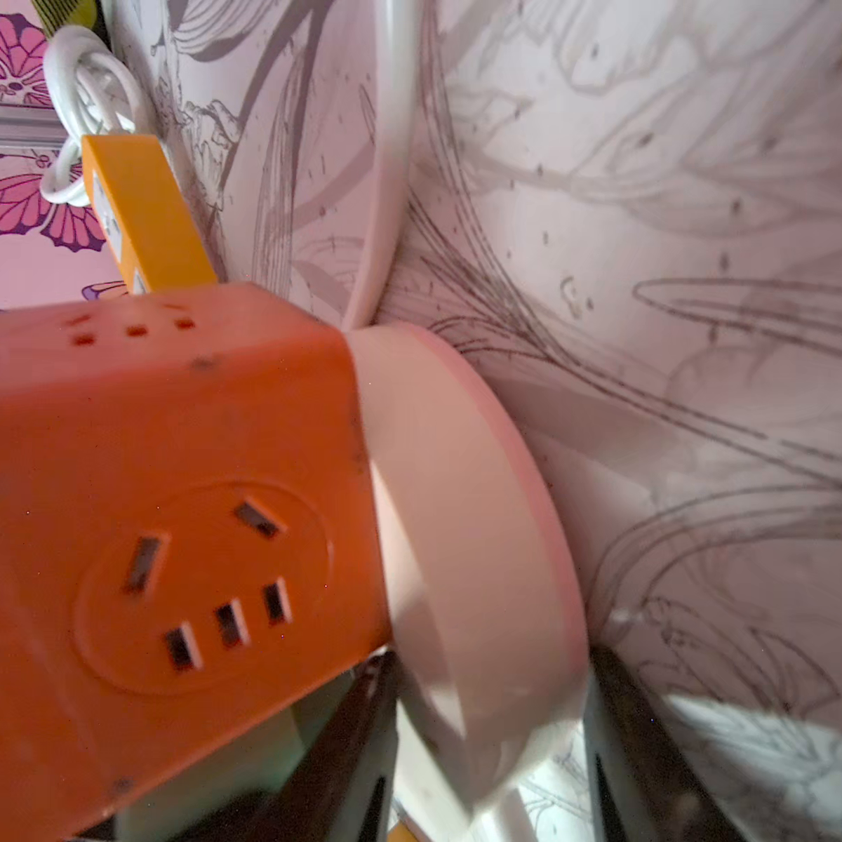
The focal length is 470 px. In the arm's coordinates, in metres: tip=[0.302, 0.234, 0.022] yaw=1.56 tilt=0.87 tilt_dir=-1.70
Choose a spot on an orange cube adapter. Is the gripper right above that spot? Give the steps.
Orange cube adapter: pixel (108, 563)
Where the gripper would land: (494, 683)
Offset right in the picture ≈ -0.019 m
Offset up in the picture ≈ 0.041 m
Picture right, in the arm's axes = (cos(yaw), sin(yaw)) = (cos(1.56), sin(1.56)) = (0.011, 1.000)
Picture up, in the arm's axes = (-sin(yaw), cos(yaw)) = (-1.000, 0.011)
Move = offset right × picture right + offset up × picture up = -0.019 × (0.011, 1.000) + 0.041 × (-1.000, 0.011) = (-0.041, -0.019) m
Target = tip + move = (0.302, 0.234) + (-0.041, -0.019) = (0.261, 0.215) m
Length of the move = √((-0.041)² + (-0.019)²) = 0.045 m
Lined up (within 0.02 m)? 0.045 ≥ 0.02, so no
